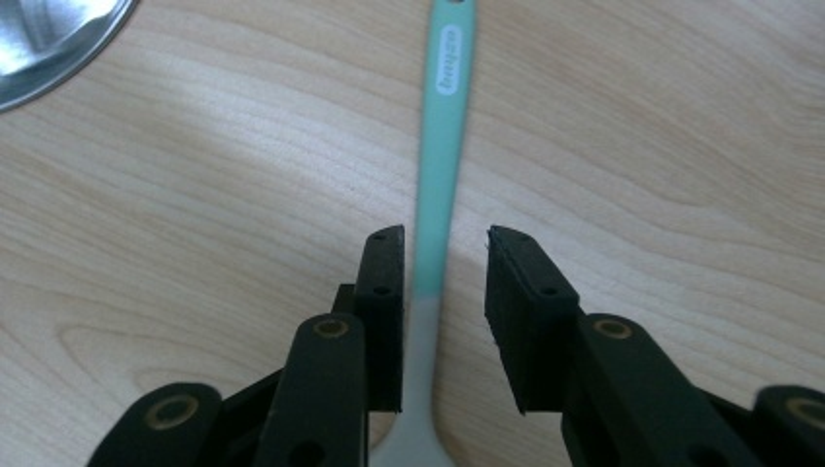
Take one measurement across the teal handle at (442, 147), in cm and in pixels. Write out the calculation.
Physical size ≈ 1.3 cm
Endpoints: (421, 145), (459, 149)
Size in the image = sqrt((459 - 421)^2 + (149 - 145)^2) = 38 px
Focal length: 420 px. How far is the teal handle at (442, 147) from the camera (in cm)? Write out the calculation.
Distance from the camera = focal length * physical size / size in the image = 420 * 1.3 / 38 = 14.4 cm
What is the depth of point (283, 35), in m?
0.146
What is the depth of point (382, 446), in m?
0.131
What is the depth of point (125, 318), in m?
0.137
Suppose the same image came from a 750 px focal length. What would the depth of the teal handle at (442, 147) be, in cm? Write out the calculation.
Distance from the camera = focal length * physical size / size in the image = 750 * 1.3 / 38 = 25.7 cm
